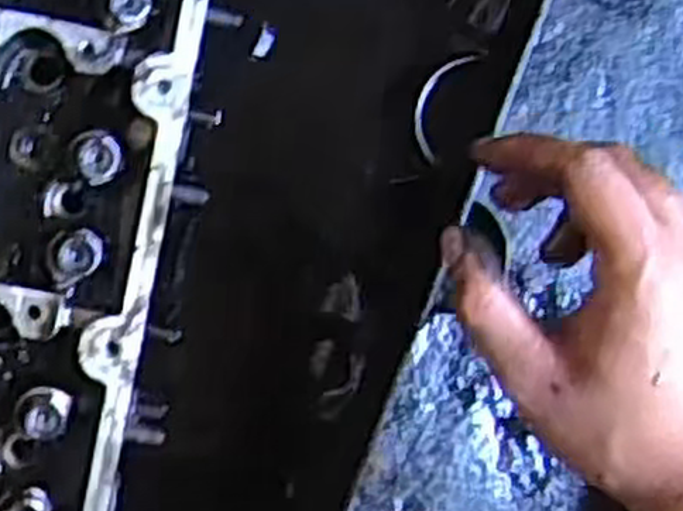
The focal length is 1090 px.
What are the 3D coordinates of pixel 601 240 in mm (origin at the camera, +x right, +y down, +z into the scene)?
(85, -5, 361)

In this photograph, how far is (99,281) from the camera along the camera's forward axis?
45.1cm

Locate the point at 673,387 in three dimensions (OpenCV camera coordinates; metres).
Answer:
(0.108, 0.042, 0.364)

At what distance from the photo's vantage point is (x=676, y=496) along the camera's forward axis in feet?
1.207

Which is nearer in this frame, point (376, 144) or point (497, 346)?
point (497, 346)

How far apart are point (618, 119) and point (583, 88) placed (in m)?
0.024

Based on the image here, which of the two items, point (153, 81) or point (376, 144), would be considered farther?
point (376, 144)

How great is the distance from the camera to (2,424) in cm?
45.9

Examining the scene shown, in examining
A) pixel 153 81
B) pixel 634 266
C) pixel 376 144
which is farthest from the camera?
pixel 376 144

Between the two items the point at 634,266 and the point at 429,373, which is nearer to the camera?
the point at 634,266

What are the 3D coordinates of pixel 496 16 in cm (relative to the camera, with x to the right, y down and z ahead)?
(7.5, -11.6, 52.3)

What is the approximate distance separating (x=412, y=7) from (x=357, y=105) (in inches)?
2.28

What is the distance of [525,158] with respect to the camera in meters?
0.379

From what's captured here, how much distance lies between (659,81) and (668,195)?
0.219 m

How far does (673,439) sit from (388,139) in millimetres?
234

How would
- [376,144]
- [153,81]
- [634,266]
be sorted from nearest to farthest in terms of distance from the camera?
[634,266]
[153,81]
[376,144]

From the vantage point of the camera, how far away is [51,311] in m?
0.425

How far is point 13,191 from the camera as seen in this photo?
0.456 m

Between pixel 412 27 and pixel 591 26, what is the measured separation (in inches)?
3.90

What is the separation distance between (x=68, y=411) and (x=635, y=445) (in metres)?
0.221

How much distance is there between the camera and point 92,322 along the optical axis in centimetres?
42.9

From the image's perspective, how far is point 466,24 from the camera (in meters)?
0.532

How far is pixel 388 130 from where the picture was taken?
1.804 ft
